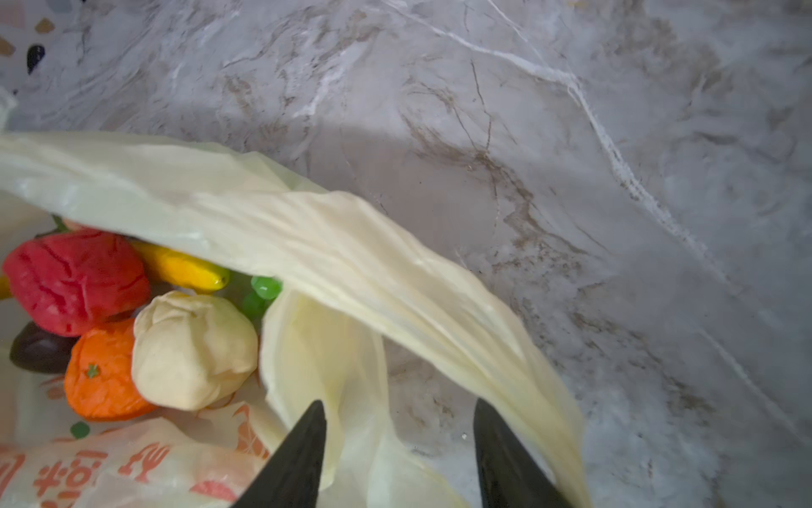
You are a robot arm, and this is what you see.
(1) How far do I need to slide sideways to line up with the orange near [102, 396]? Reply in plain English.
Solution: The lateral shift required before the jaws line up with the orange is 7.9 inches left.
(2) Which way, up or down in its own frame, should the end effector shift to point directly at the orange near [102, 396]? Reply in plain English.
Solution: In the tool frame, the vertical direction toward the orange near [102, 396] is down.
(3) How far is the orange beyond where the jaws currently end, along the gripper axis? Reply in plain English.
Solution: The approach depth from the fingertips to the orange is about 2.6 inches.
